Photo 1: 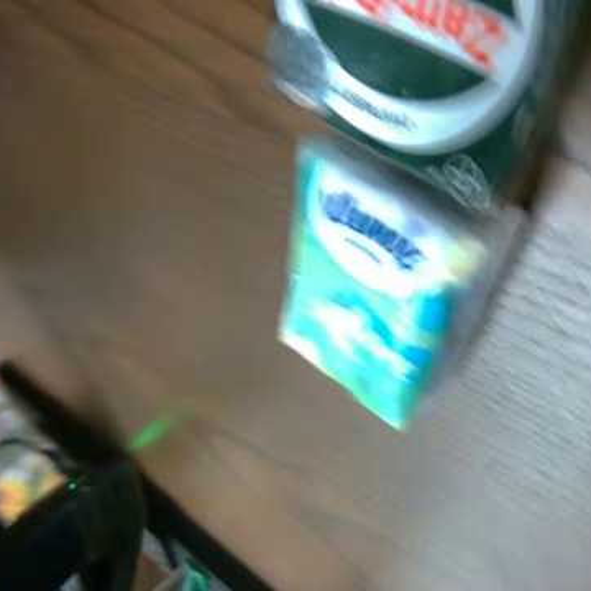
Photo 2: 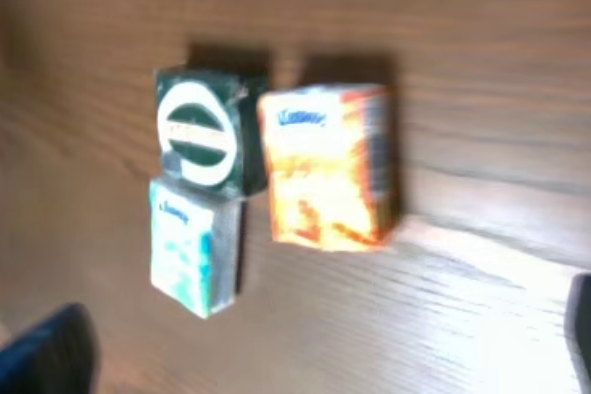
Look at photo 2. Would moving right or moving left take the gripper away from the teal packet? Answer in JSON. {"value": "right"}
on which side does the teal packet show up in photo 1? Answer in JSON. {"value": "right"}
